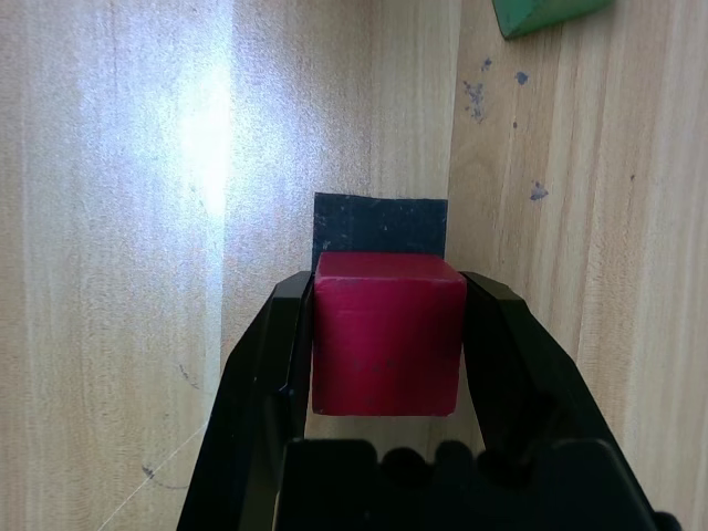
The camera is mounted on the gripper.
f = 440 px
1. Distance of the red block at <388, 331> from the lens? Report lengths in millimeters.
The camera is 116 millimeters from the red block at <388, 331>.
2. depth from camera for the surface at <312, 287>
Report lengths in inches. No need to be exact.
It's about 5 inches away.
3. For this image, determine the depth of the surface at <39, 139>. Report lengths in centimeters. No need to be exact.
That's 15 centimeters.
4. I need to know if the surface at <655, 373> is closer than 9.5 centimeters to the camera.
No
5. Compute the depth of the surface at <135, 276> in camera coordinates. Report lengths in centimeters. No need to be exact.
16 centimeters, roughly.
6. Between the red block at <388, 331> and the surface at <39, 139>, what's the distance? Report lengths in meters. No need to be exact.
I get 0.14 meters.
